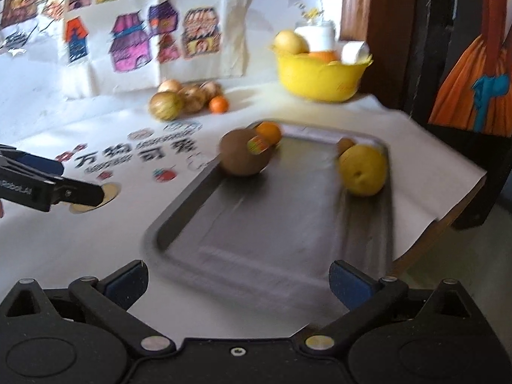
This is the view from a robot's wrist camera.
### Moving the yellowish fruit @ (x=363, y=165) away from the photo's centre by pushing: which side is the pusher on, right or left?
left

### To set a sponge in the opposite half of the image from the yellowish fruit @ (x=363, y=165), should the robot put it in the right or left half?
left

